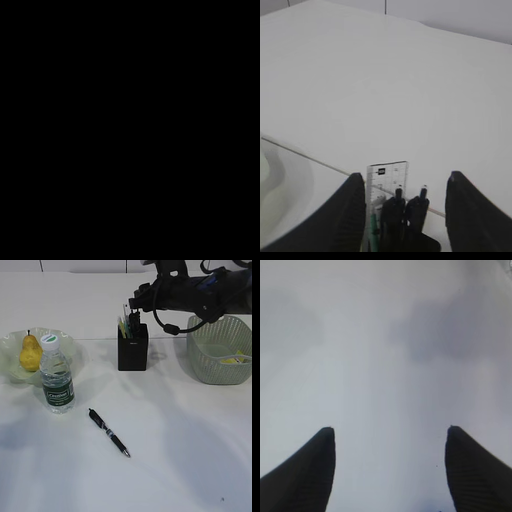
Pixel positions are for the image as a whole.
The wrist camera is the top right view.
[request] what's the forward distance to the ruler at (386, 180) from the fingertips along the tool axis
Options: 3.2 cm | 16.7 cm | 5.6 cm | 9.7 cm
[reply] 5.6 cm
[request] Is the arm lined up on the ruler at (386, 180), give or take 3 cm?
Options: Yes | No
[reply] No
